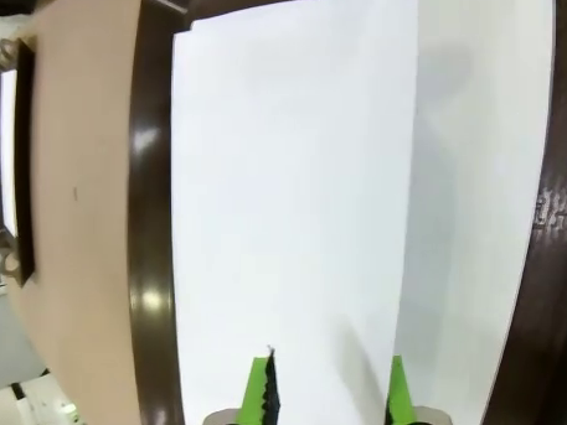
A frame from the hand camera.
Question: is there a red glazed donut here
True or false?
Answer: False.

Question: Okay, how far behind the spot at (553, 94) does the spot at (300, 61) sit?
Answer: By about 7.8 cm.

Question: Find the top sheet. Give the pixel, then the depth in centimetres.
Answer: (294, 184), 21.6 cm

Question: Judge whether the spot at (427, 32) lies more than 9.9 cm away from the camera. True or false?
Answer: True.

